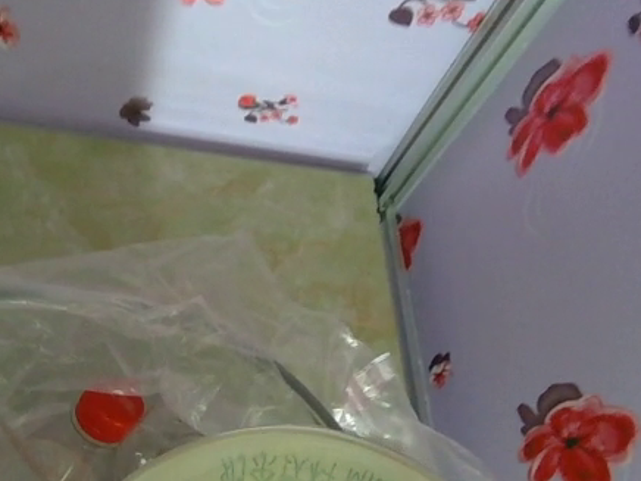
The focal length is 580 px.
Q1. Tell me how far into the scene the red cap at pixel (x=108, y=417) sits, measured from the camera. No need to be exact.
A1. about 0.27 m

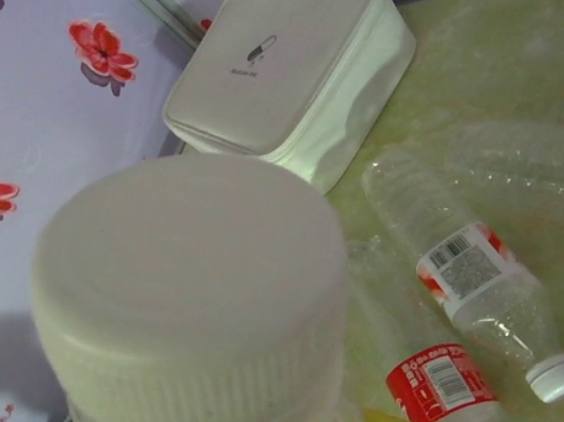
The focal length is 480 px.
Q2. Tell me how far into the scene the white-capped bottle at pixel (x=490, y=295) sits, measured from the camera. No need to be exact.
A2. about 0.32 m

